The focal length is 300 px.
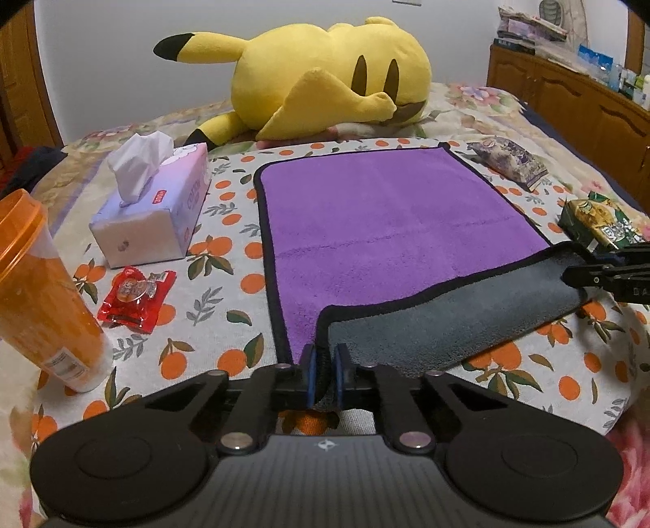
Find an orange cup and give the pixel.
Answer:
(37,301)

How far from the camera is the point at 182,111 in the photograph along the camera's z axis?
0.694 m

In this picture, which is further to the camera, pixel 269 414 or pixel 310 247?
pixel 310 247

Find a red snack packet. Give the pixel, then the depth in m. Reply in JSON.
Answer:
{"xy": [138, 297], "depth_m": 0.208}

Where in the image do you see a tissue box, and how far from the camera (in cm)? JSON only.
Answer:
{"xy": [150, 207], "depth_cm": 22.0}

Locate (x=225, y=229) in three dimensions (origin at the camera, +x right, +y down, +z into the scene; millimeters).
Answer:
(-102, -52, 286)

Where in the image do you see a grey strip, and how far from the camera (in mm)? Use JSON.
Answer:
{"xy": [447, 317], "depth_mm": 187}

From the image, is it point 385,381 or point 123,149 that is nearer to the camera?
point 385,381

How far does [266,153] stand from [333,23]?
130.5cm

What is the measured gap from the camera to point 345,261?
0.248 m

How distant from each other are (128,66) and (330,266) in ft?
5.403

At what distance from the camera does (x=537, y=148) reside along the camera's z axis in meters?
0.527

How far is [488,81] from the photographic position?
1.406 meters

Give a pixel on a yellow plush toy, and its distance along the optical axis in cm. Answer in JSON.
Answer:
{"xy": [325, 77], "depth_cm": 36.6}

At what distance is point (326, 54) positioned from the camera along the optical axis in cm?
41.7

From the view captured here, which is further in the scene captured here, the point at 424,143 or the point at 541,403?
the point at 424,143

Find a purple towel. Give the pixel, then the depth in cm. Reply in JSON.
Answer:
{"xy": [386, 211], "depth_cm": 29.7}

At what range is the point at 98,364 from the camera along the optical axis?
0.165m

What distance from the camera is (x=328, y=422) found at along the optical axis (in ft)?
0.527

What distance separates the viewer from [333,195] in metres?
0.319

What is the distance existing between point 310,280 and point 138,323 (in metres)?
0.144

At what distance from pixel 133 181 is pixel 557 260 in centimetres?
39.0

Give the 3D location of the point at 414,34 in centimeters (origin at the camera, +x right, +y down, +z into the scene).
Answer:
(47.6, -135.2, 118.8)
